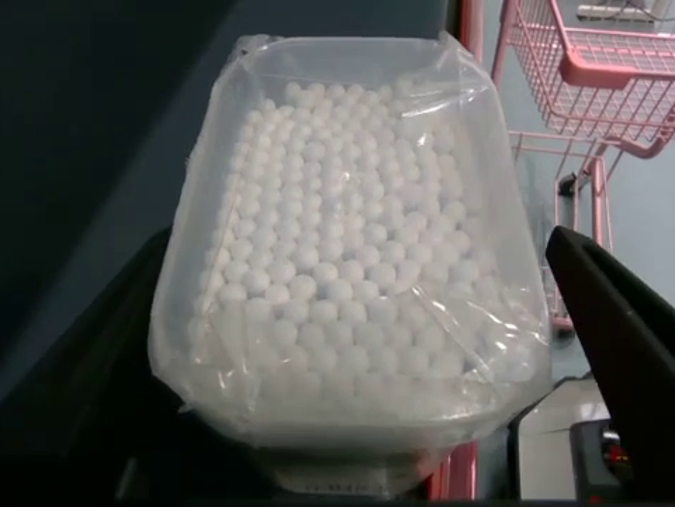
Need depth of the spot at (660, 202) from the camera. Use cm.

123.2

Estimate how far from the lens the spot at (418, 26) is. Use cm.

28.6

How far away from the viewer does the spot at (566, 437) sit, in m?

0.783

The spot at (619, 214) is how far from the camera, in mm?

1192

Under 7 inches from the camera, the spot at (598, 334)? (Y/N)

Y

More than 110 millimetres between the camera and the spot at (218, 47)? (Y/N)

Y

